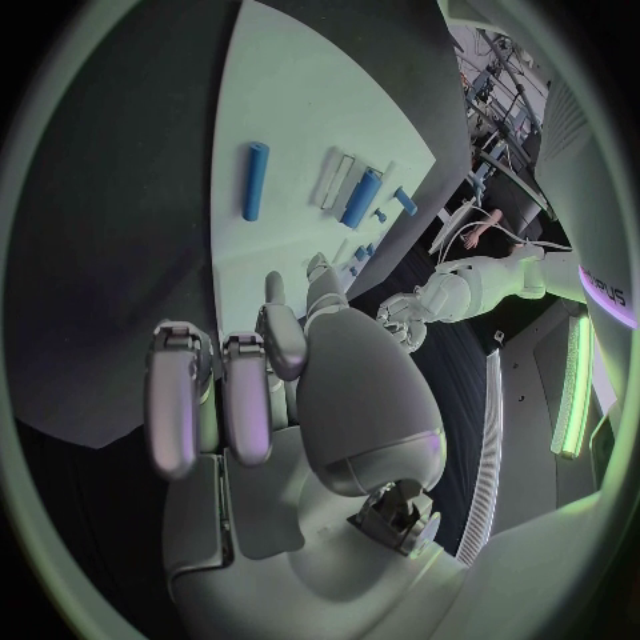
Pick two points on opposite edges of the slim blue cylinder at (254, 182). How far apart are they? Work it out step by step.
Real span ≈ 4.9 cm
Edge pixels: (250, 221), (260, 142)
Span in the image = √((260 − 250)² + (221 − 142)²) = 80 px
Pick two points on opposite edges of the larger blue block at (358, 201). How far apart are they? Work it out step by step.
Real span ≈ 6.1 cm
Edge pixels: (346, 224), (376, 172)
Span in the image = √((376 − 346)² + (224 − 172)²) = 60 px
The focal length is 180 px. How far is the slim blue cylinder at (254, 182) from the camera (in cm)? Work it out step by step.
Depth = focal length × real span / span in the image = 180 × 4.9 / 80 = 11.0 cm
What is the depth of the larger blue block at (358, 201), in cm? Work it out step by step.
Depth = focal length × real span / span in the image = 180 × 6.1 / 60 = 18.3 cm
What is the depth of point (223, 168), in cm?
9.9
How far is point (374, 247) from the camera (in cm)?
40.0
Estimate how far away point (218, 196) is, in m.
0.11
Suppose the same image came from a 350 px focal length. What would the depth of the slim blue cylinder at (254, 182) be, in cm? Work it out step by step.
Depth = focal length × real span / span in the image = 350 × 4.9 / 80 = 21.4 cm
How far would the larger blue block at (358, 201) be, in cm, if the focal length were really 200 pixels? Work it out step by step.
Depth = focal length × real span / span in the image = 200 × 6.1 / 60 = 20.3 cm
